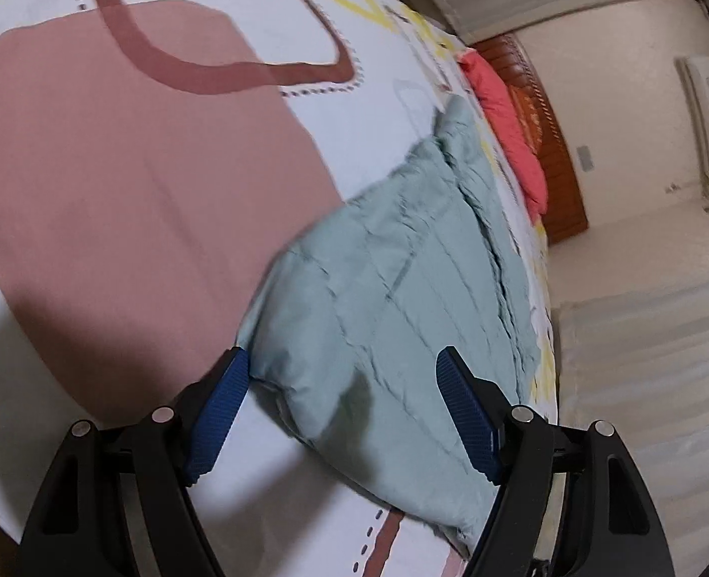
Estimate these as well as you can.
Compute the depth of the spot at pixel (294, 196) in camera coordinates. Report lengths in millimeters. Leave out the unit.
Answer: 164
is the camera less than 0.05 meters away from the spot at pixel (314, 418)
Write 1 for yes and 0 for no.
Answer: 0
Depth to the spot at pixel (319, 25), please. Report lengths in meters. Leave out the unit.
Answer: 0.226
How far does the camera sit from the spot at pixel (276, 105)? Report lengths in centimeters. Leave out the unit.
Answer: 16.5
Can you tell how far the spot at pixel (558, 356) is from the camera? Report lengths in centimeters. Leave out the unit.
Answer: 107.9
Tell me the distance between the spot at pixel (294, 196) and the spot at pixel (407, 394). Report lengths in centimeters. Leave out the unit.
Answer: 12.7
